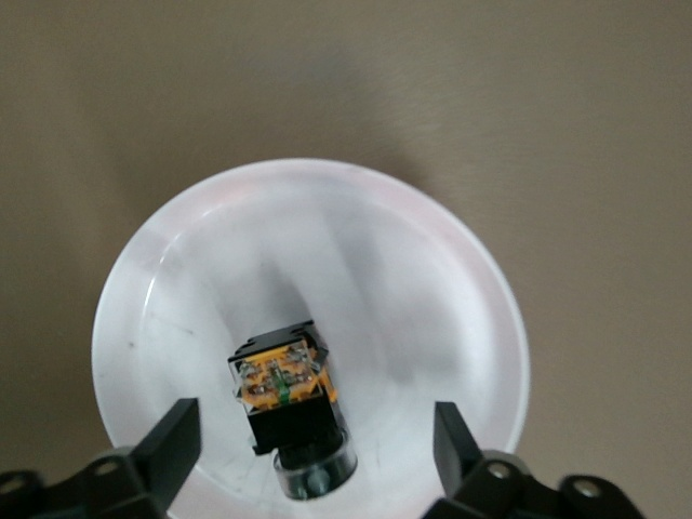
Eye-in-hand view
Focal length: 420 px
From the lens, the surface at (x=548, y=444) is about 19.5 centimeters away.
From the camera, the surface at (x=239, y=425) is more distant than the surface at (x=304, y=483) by 3.0 centimeters.
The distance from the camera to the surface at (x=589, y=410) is 19.1 centimeters.
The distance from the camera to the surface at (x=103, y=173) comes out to 18.4 centimeters.
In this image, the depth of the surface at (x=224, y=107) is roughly 17.6 centimeters.
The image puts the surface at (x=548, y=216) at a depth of 17.7 centimeters.
